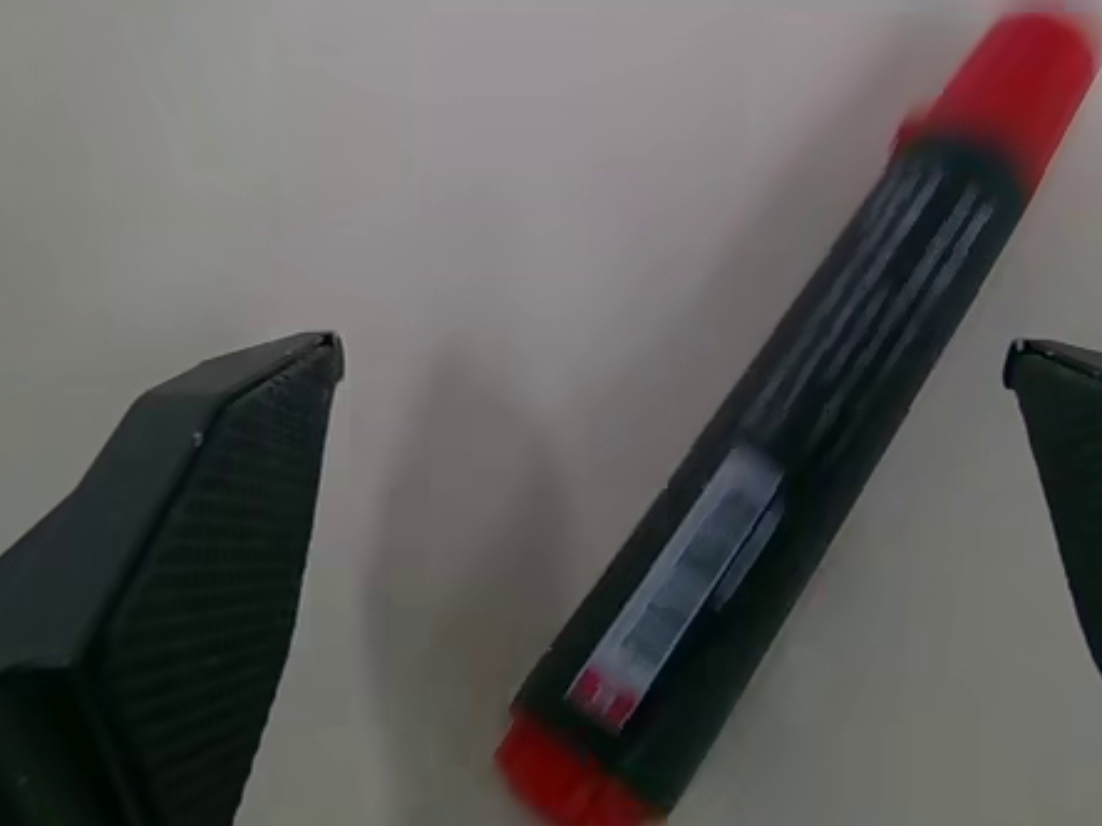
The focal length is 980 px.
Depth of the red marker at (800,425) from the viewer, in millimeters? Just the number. 109
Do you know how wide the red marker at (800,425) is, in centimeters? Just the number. 1.8
